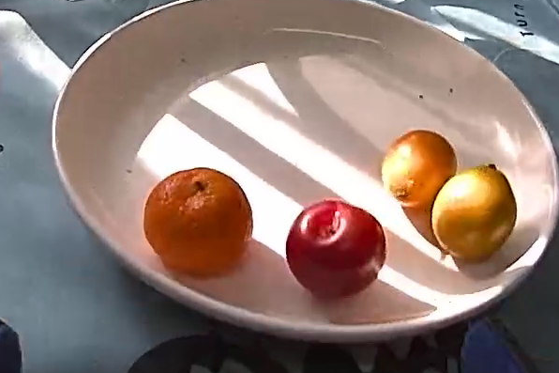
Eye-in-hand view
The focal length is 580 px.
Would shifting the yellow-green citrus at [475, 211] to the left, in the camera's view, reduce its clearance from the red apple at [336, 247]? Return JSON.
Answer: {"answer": "yes"}
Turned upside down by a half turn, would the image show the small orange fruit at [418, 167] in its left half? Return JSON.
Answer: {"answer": "yes"}
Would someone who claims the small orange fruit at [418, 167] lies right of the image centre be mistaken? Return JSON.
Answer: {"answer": "no"}
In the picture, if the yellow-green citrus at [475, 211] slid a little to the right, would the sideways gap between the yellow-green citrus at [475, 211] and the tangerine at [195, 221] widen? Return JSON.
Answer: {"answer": "yes"}
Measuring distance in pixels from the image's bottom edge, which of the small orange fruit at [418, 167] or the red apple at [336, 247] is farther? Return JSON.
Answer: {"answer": "the small orange fruit"}
